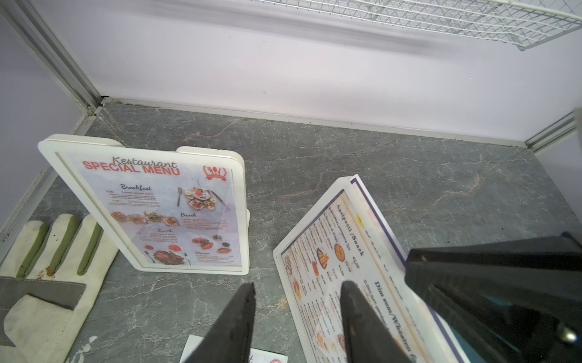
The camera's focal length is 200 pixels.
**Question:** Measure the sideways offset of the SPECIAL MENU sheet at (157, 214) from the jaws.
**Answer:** 15.0 cm left

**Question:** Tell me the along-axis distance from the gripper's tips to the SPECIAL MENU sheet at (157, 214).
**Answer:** 12.4 cm

